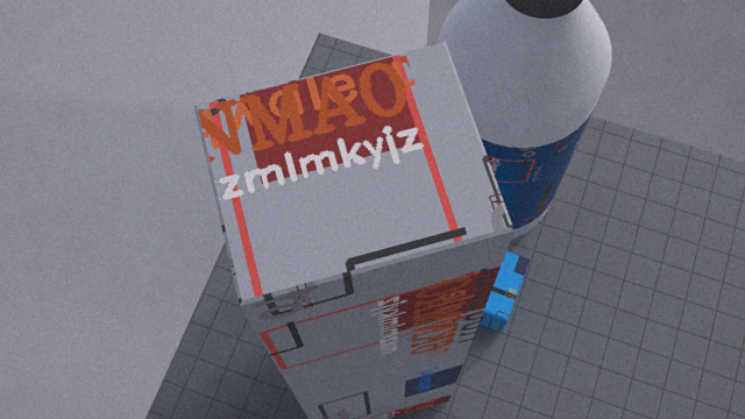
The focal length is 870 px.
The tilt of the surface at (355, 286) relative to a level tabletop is 90°.
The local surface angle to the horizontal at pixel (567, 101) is 61°.
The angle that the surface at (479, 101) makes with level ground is 61°.
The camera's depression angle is 68°.
